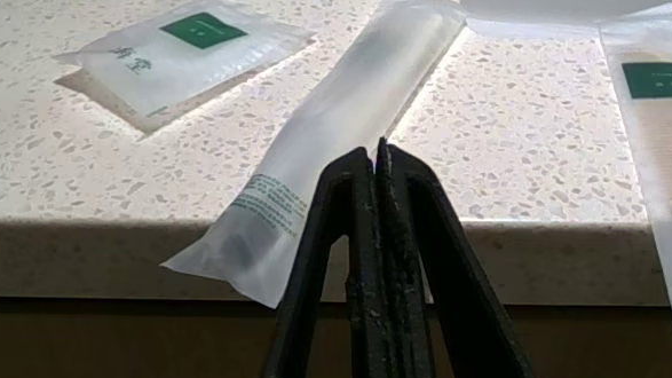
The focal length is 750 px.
* **far object point 92,22 vs the short flat sachet seen at 187,54:** Point 92,22.
* **the long frosted packet seen at 337,133 distance to camera:** 26.5 cm.
* **the long frosted packet seen at 337,133 to the short flat sachet seen at 187,54 straight line:** 8.7 cm.
* **3D distance between point 92,22 and point 158,120:** 10.3 cm.
